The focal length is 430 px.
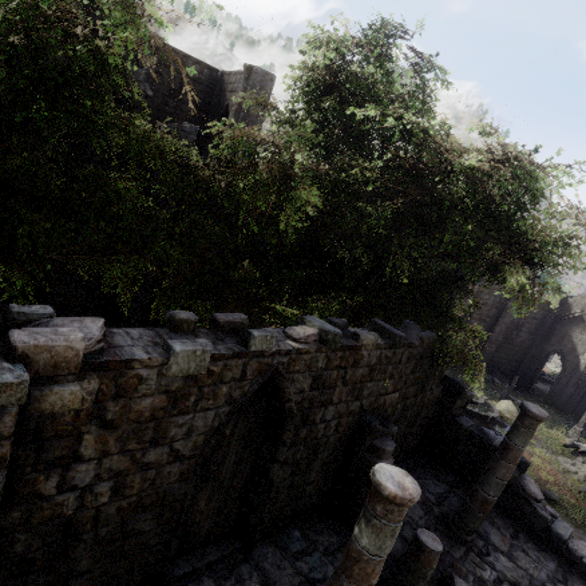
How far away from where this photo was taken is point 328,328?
7.76m

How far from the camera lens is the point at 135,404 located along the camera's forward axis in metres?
5.06

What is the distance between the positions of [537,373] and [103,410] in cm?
4312

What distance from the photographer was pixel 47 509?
4.82 meters

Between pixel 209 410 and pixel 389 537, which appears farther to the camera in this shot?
pixel 209 410

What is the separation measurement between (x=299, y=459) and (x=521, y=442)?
5.78m

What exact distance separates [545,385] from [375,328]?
45.1 meters

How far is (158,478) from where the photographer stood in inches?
233

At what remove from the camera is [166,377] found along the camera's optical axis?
5247 millimetres

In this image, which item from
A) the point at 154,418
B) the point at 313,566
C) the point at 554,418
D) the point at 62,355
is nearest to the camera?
the point at 62,355

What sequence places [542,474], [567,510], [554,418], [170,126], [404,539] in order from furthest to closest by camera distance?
[554,418] > [542,474] > [567,510] > [170,126] > [404,539]

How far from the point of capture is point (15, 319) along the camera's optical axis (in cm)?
417

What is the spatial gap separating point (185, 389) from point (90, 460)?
1.36m

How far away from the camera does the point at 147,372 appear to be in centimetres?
500

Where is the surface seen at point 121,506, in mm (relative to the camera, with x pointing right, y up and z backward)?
(-2337, -2875, -5656)

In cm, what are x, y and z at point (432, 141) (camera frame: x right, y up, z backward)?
(257, 283, -811)

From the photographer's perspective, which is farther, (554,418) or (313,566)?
(554,418)

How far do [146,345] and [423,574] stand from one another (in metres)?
7.37

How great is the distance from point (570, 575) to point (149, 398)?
42.2ft

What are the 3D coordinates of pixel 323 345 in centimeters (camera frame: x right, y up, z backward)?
(50, -93, -762)

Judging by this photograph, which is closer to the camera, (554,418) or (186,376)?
(186,376)

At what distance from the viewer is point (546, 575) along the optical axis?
1142 cm

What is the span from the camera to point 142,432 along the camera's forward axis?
533 cm
